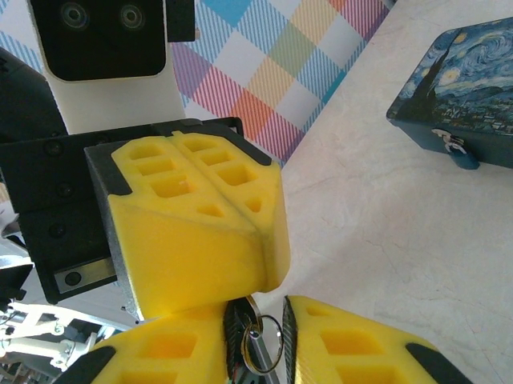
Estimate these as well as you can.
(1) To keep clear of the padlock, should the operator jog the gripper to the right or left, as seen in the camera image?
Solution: left
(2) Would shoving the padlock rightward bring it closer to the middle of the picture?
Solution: no
